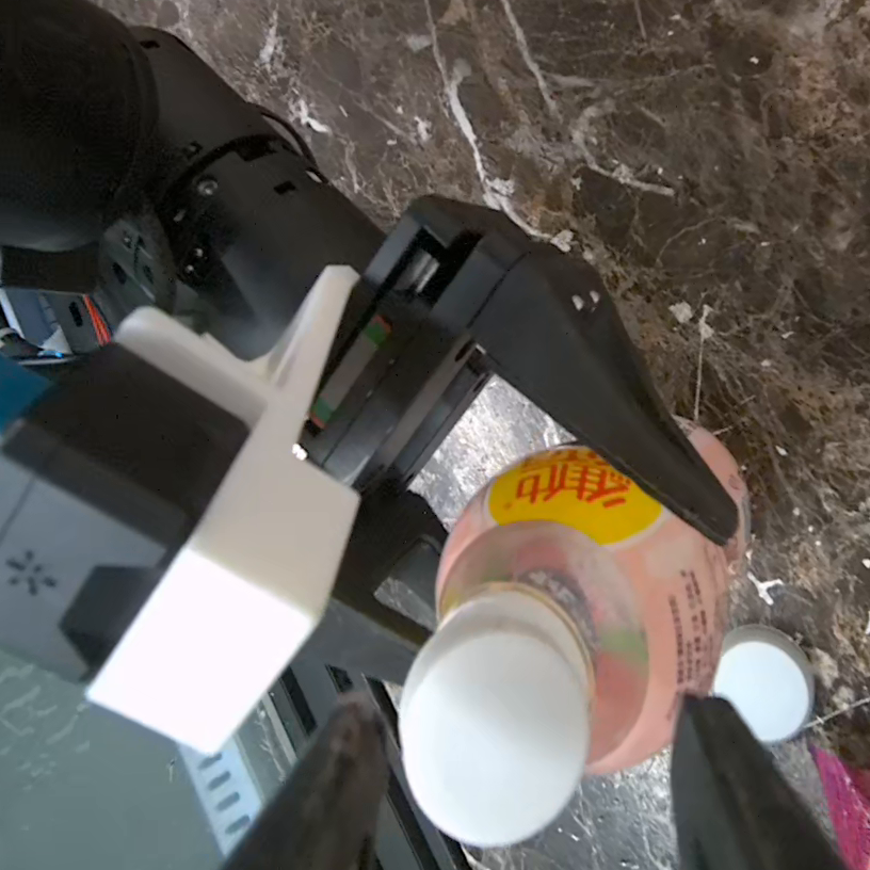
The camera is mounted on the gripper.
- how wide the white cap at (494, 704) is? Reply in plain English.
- About 30 millimeters across.
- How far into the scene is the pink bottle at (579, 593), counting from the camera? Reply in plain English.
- Maybe 135 millimeters.
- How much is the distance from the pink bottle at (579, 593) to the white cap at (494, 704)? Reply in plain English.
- Looks like 30 millimeters.
